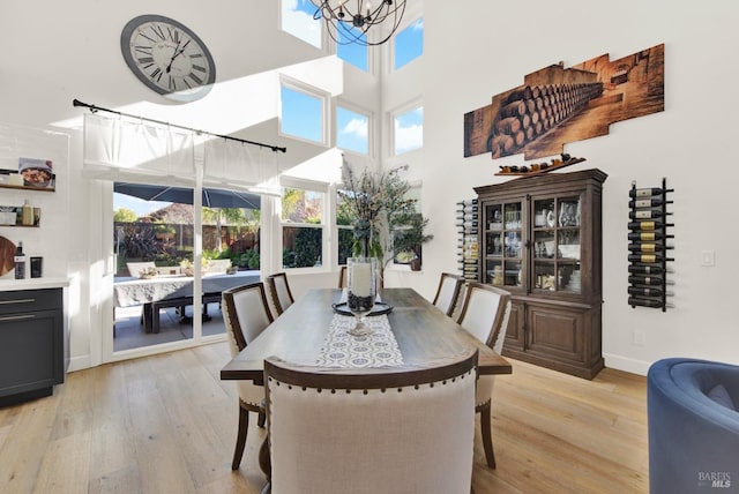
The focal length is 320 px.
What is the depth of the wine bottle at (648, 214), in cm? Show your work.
Endpoints: (629, 216), (671, 212)
Real size ≈ 37.0 cm
Size in the image = √((671 - 629)² + (216 - 212)²) = 42 px
Distance = focal length · real size / size in the image = 320 · 37.0 / 42 = 281.9 cm
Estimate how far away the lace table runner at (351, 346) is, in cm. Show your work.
Endpoints: (315, 360), (403, 361)
Real size ≈ 37.0 cm
Size in the image = √((403 - 315)² + (361 - 360)²) = 88 px
Distance = focal length · real size / size in the image = 320 · 37.0 / 88 = 134.5 cm
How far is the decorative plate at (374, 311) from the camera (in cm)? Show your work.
Endpoints: (332, 308), (392, 310)
Real size ≈ 38.0 cm
Size in the image = √((392 - 332)² + (310 - 308)²) = 60 px
Distance = focal length · real size / size in the image = 320 · 38.0 / 60 = 202.7 cm
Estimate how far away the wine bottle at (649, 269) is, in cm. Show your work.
Endpoints: (627, 269), (667, 269)
Real size ≈ 34.9 cm
Size in the image = 667 - 627 = 40 px
Distance = focal length · real size / size in the image = 320 · 34.9 / 40 = 279.2 cm
